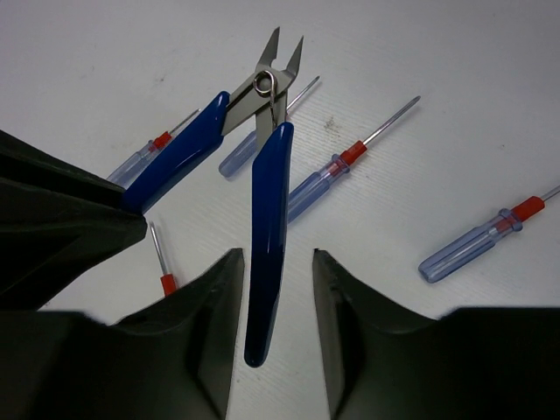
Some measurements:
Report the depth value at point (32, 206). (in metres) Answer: Roughly 0.097 metres.
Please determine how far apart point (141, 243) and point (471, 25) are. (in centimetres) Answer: ~36.7 centimetres
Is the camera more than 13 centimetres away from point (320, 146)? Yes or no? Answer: Yes.
